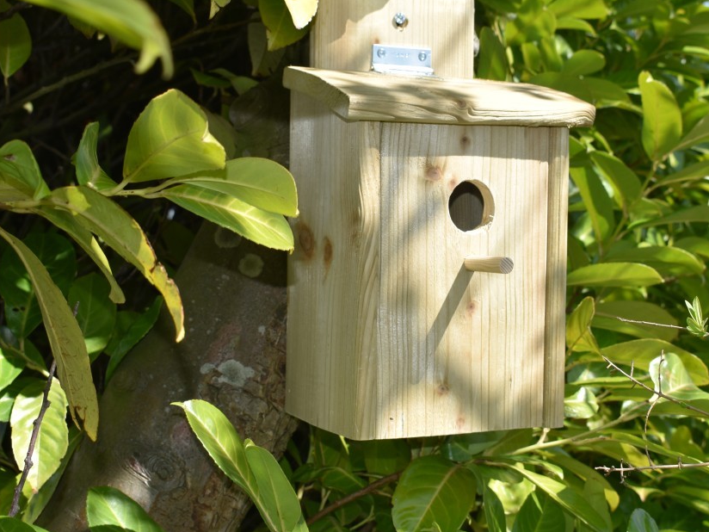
Input: How far apart, point to point, are the birdhouse roof overhang @ (438, 100) and the wooden birdhouse @ (422, 228)? No need to be exact. Write numbers in words.
Output: Three inches
Input: Roughly how long would you say the birdhouse roof overhang is? No need to be exact. Write numbers in words.
Output: Eight inches
Input: Depth-wise, the yellowing leaf @ (60, 337) or the wooden birdhouse: which comes first?
Output: The yellowing leaf
